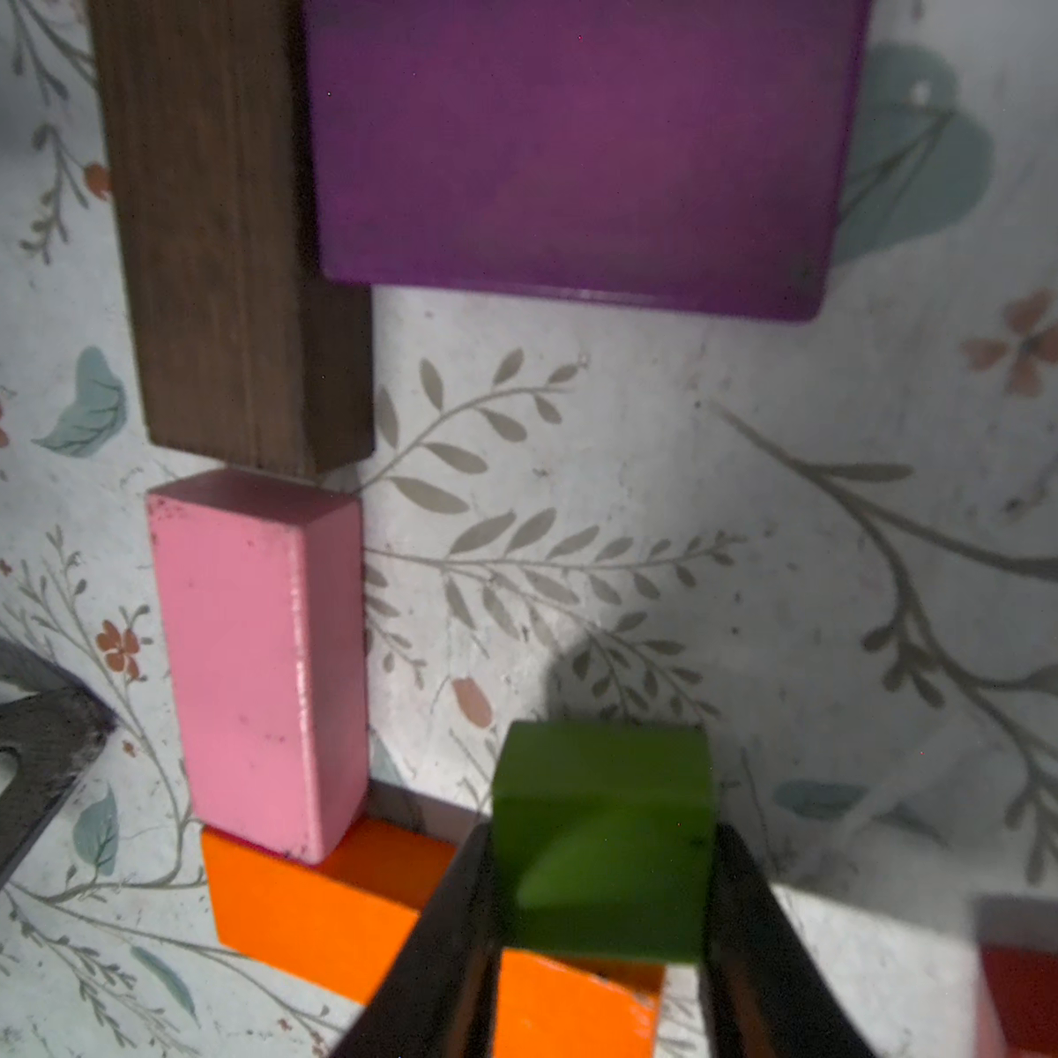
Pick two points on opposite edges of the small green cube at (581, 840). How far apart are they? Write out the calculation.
Physical span ≈ 3.0 cm
Opposite edges: (492, 835), (713, 848)
Apparent span = √((713 − 492)² + (848 − 835)²) = 221 px
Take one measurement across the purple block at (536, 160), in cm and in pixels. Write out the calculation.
Physical span ≈ 5.8 cm
Opposite edges: (315, 160), (843, 160)
Apparent span = 843 − 315 = 528 px
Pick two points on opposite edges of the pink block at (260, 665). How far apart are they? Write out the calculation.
Physical span ≈ 3.1 cm
Opposite edges: (171, 668), (363, 663)
Apparent span = √((363 − 171)² + (668 − 663)²) = 192 px
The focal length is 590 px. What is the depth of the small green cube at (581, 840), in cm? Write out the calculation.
Depth = focal length × physical span ÷ apparent span = 590 × 3.0 ÷ 221 = 8.0 cm
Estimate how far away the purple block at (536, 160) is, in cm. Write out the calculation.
Depth = focal length × physical span ÷ apparent span = 590 × 5.8 ÷ 528 = 6.5 cm
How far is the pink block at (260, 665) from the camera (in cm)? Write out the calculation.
Depth = focal length × physical span ÷ apparent span = 590 × 3.1 ÷ 192 = 9.5 cm
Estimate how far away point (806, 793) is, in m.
0.090
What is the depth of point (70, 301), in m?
0.103
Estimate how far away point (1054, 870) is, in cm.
8.3
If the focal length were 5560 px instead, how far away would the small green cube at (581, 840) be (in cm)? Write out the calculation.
Depth = focal length × physical span ÷ apparent span = 5560 × 3.0 ÷ 221 = 75.5 cm
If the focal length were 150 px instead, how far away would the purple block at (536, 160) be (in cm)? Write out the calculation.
Depth = focal length × physical span ÷ apparent span = 150 × 5.8 ÷ 528 = 1.6 cm
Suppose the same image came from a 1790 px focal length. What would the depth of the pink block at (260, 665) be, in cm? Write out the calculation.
Depth = focal length × physical span ÷ apparent span = 1790 × 3.1 ÷ 192 = 28.9 cm
